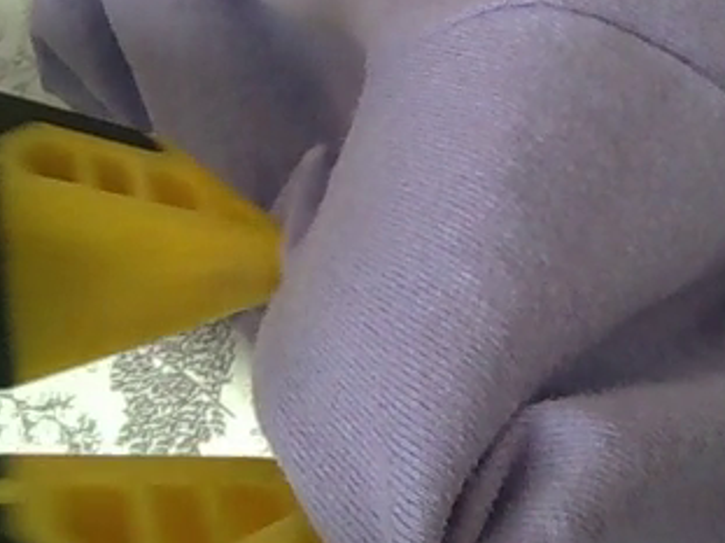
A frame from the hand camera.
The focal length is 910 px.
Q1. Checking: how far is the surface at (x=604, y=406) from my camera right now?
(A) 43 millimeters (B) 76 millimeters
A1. B

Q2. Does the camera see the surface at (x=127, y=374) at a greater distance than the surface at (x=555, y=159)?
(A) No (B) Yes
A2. B

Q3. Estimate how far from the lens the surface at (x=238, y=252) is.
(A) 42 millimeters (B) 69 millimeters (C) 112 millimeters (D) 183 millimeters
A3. D

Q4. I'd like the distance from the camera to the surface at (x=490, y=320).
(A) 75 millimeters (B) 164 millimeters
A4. A

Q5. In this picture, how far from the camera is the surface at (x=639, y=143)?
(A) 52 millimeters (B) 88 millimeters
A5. B

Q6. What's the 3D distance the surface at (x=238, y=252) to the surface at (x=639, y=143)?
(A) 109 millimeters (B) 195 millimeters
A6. A

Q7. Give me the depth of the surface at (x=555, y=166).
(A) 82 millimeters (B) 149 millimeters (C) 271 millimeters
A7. A

